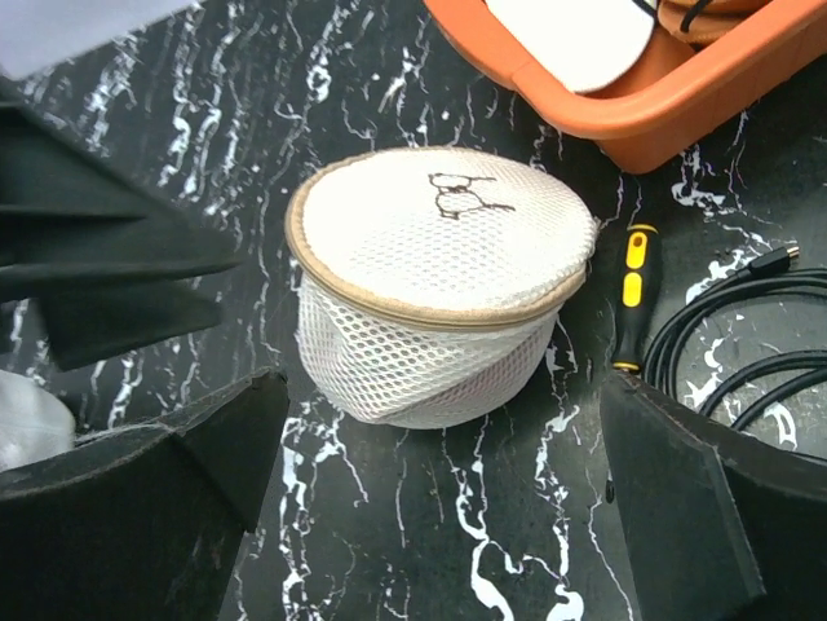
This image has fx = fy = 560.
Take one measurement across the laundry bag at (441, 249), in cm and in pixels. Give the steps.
Actual size ≈ 16.2 cm
Edges: (441, 148), (441, 427)
Size in pixels = 427 - 148 = 279 px
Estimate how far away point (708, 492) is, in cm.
8.5
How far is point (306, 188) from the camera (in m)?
0.298
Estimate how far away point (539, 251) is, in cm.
26.1
